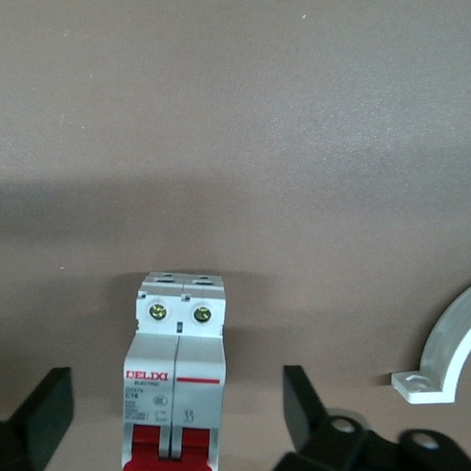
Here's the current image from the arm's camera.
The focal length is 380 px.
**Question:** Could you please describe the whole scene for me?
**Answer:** A white circuit breaker with red switch parts and two visible screws sits on a plain greyish-brown surface near the bottom of the view. Black gripper parts reach in from the bottom on either side of it, and a curved, pale object with a flat foot is partly visible at the right edge. The upper part of the surface is empty apart from soft shadows and a few tiny specks.

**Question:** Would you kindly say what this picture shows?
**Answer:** The picture shows a white and red DELIXI circuit breaker on a plain greyish-brown surface, with black gripper parts at the bottom and a curved white object partly visible at the right edge.

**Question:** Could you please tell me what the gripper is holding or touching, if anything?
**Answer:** The gripper does not appear to be holding or touching anything.

